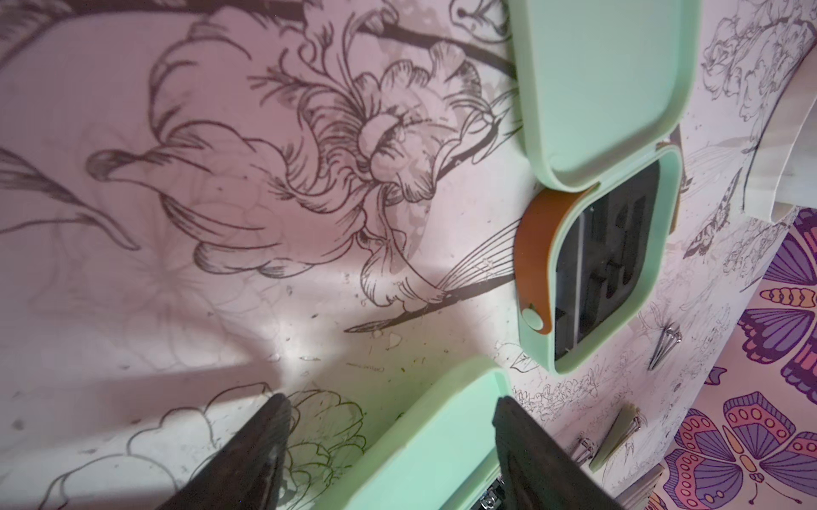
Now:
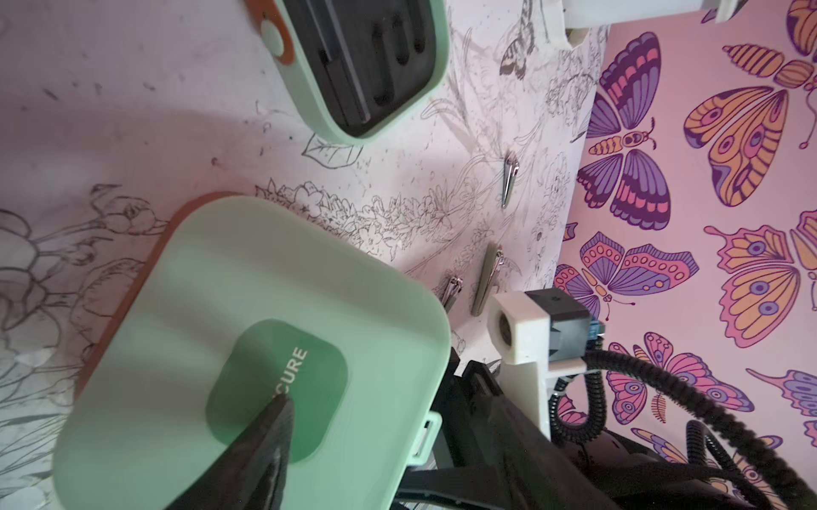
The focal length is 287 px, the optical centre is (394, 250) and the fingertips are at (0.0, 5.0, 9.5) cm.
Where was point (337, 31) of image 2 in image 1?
[577, 292]
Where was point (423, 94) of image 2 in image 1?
[622, 317]
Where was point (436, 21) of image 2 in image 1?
[648, 258]
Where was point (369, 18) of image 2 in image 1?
[591, 265]
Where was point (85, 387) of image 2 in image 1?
out of view
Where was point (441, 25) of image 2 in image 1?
[653, 258]
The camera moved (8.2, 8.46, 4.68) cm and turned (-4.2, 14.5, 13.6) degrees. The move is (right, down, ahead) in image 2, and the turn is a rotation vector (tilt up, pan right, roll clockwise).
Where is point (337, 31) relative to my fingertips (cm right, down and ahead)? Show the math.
Match in image 1: (577, 292)
Lens distortion: small, but non-square pixels can throw off triangulation
Depth by eye ≈ 12.5 cm
Right of the camera ≈ -2.5 cm
Down from the camera ≈ -9.0 cm
Offset = (right, down, depth) - fingertips = (-2.5, -9.0, 12.5) - (0.0, 5.0, 9.5) = (-2.5, -14.0, 3.0) cm
Between the fingers? no
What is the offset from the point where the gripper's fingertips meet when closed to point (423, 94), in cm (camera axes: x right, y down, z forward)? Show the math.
Match in image 1: (622, 317)
Lens distortion: small
Corrected for the turn = (622, 317) rotated by (4.2, -14.5, -13.6) degrees = (526, 248)
Parallax in y = 248 - 94 = 154 px
Pixels from centre = 248 - 250 = -2 px
Depth = (focal length * move down - pixels from centre * move ahead) / parallax = (287 * 8.46 - (-2) * 4.68) / 154 = (2428.02 - (-9.36)) / 154 = 2437.38 / 154 = 15.8 cm
Right of the camera ≈ 1.6 cm
Down from the camera ≈ -8.1 cm
Offset = (right, down, depth) - fingertips = (1.6, -8.1, 15.8) - (0.0, 5.0, 9.5) = (1.6, -13.1, 6.3) cm
Between the fingers? no
